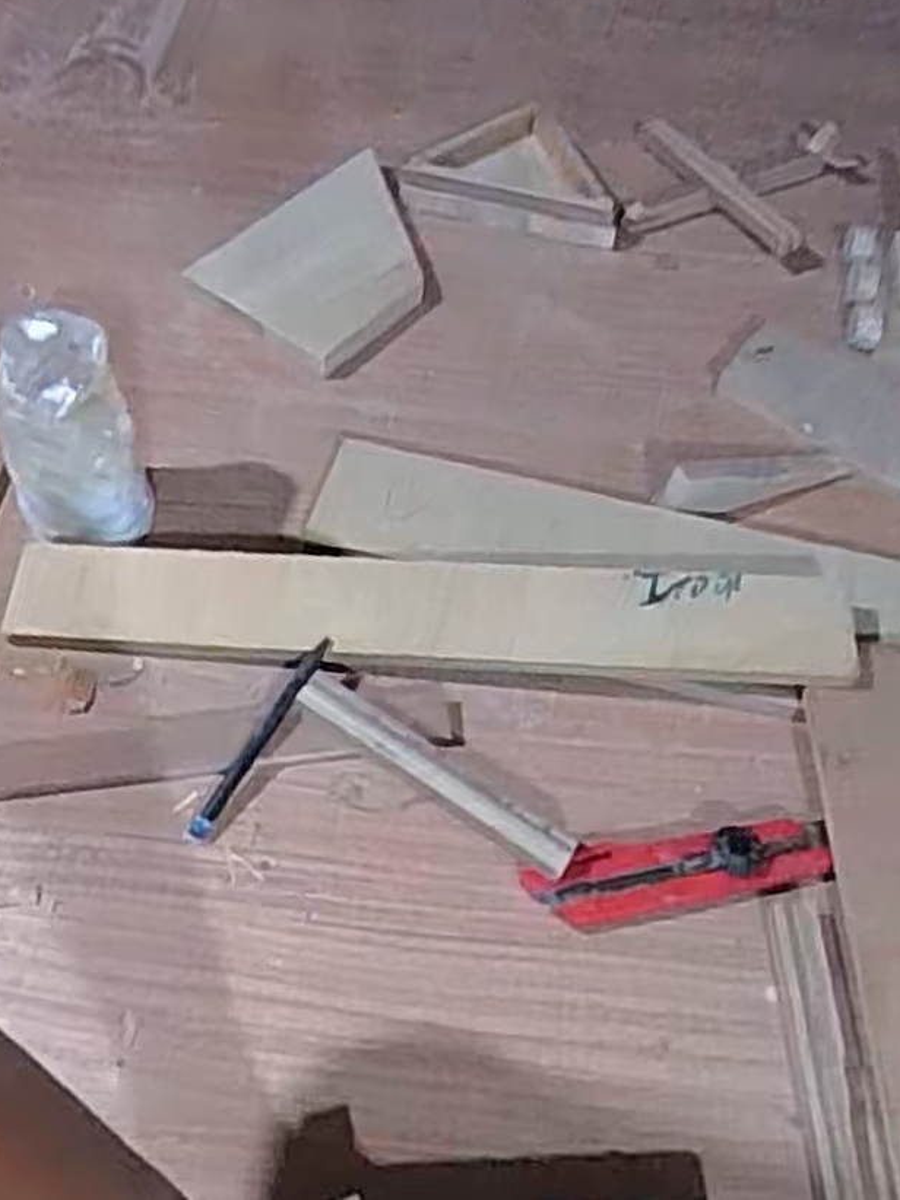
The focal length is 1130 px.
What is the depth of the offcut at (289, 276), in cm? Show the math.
Edge pixels: (184, 278), (375, 152)
True size: about 14.3 cm
Size in the image = sqrt((375 - 184)^2 + (278 - 152)^2) = 229 px
Depth = focal length * true size / size in the image = 1130 * 14.3 / 229 = 70.6 cm
